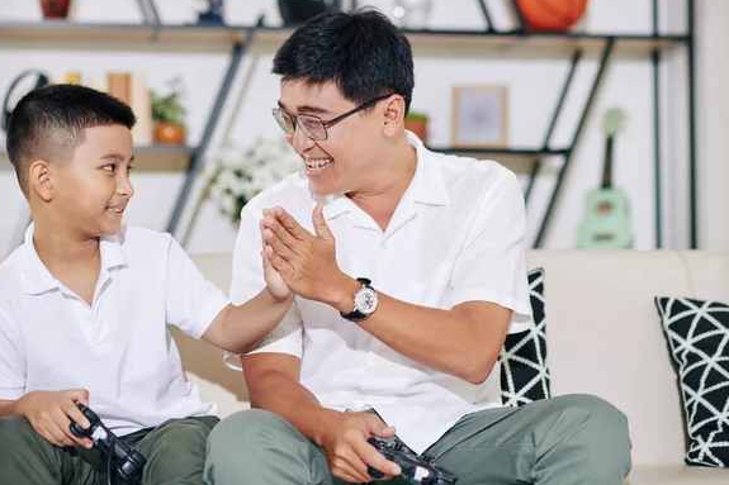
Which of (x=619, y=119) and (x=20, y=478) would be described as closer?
(x=20, y=478)

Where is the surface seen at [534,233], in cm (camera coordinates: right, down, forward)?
(76, -4, 459)

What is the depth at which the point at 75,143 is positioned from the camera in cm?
197

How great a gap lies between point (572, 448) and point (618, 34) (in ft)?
9.97

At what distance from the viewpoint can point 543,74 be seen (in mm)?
4569

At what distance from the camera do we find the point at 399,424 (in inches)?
74.6

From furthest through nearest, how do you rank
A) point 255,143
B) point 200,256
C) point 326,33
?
point 255,143, point 200,256, point 326,33

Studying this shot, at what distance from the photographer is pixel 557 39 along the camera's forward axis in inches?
170

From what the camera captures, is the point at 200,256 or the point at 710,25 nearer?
the point at 200,256

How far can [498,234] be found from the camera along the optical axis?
1.96 m

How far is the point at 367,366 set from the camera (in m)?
1.94

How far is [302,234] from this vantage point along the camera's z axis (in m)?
1.72

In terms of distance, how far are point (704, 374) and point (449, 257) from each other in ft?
2.17

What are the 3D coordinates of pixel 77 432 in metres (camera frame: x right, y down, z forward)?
(-0.48, 0.32, 1.72)

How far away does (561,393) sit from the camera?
228 centimetres

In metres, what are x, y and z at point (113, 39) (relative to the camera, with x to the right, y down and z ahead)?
(-1.05, -0.85, 4.34)

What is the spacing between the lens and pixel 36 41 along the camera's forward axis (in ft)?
14.1

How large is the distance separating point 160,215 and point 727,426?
2.80m

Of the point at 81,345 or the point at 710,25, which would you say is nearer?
the point at 81,345

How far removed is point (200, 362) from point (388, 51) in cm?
78

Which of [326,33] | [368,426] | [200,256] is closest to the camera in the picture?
[368,426]

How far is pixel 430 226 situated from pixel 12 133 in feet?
2.80

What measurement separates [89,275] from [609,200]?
2828 mm
